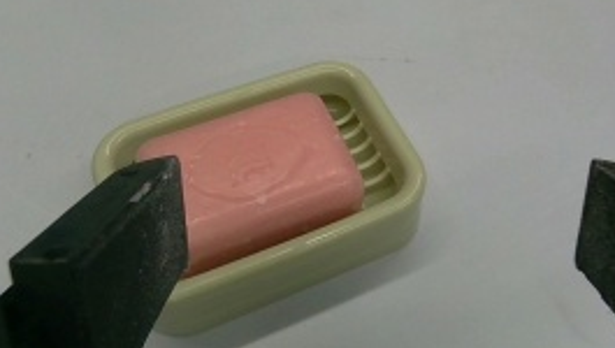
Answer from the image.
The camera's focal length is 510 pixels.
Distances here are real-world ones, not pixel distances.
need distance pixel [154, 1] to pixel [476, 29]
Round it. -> 19 centimeters
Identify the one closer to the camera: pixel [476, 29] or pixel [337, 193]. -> pixel [337, 193]
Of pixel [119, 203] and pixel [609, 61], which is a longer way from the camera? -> pixel [609, 61]
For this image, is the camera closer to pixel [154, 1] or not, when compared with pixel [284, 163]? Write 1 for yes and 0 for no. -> 0
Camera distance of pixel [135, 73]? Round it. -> 27 centimeters
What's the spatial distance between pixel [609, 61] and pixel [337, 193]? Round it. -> 19 centimeters
